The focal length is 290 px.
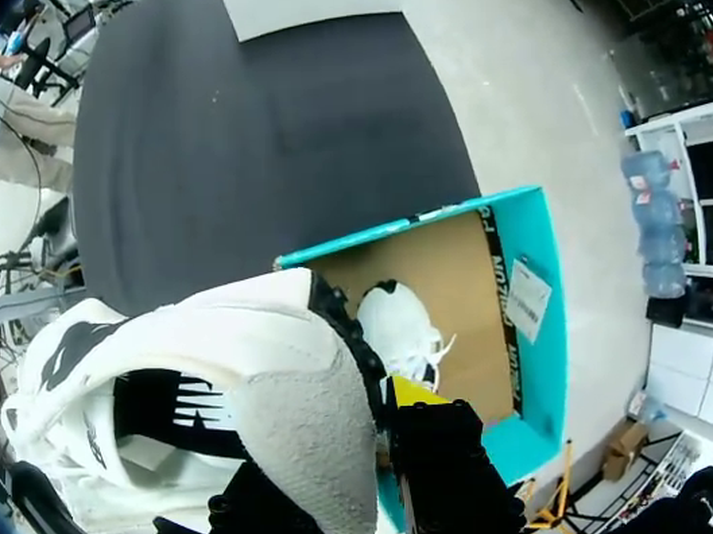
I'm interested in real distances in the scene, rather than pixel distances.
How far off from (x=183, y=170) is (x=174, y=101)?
14.0cm

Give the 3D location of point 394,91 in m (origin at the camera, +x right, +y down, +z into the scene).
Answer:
(0.056, -0.280, 0.390)

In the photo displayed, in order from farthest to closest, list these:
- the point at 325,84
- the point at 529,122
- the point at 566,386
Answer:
the point at 529,122
the point at 325,84
the point at 566,386

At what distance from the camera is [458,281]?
0.405m

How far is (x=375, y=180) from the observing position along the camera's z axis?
39.3 centimetres

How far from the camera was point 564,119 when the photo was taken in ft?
1.679

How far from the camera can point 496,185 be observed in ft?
1.604

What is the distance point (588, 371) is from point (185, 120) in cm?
228.0

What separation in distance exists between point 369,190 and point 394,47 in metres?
0.276

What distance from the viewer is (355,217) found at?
39.2cm

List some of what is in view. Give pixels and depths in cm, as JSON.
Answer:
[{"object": "table", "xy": [235, 144], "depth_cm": 36.8}]

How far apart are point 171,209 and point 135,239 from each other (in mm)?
85

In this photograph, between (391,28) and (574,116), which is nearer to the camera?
(391,28)

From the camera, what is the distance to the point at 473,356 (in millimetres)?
417

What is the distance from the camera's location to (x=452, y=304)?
40.6 centimetres

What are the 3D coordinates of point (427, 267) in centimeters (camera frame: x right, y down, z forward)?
(10.1, 0.1, 39.9)

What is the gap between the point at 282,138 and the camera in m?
0.376

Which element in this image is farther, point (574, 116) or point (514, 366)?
point (574, 116)
